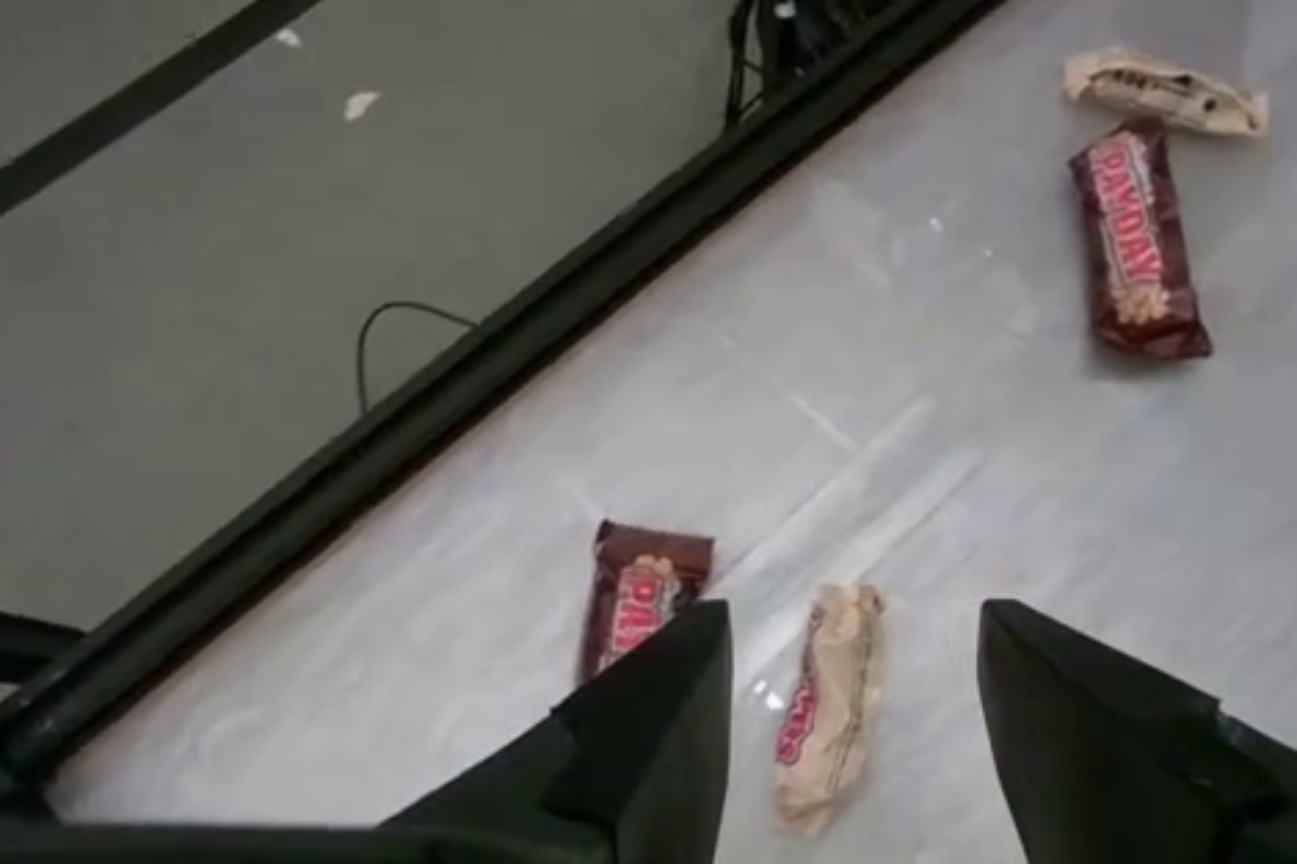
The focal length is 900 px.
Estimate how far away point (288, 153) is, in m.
1.233
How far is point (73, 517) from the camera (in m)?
1.083
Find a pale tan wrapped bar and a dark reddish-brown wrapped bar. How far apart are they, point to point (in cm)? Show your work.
Pale tan wrapped bar: at (829, 702), depth ≈ 27.9 cm
Dark reddish-brown wrapped bar: at (633, 592), depth ≈ 28.9 cm
Gap across the image ≈ 7.1 cm
Depth gap = 28.9 - 27.9 = 1.0 cm
Straight-line distance = √(gap across the image² + depth gap²) = √(7.1² + 1.0²) = 7.2 cm
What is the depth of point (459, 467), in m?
0.316
